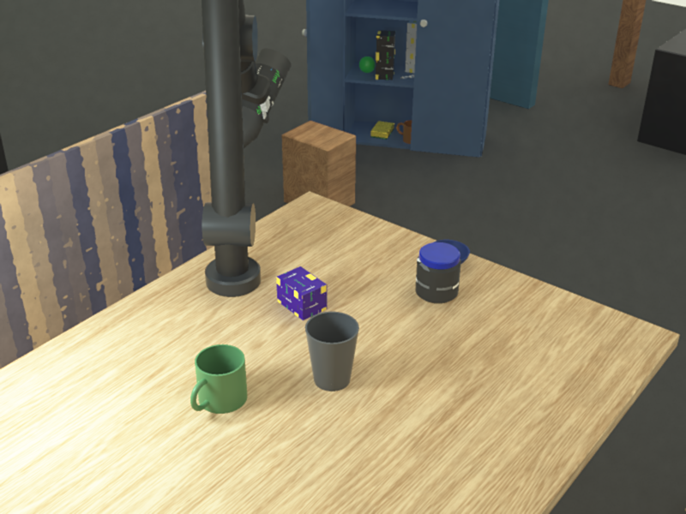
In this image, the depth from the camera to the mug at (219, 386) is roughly 1.43 meters.
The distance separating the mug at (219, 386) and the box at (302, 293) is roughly 0.29 meters.
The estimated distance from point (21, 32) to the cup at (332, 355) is 4.20 meters.
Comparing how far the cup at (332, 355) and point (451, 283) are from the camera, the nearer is the cup at (332, 355).
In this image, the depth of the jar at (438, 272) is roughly 1.69 meters.
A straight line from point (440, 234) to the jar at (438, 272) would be 1.50 meters long.
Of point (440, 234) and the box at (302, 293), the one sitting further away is point (440, 234).
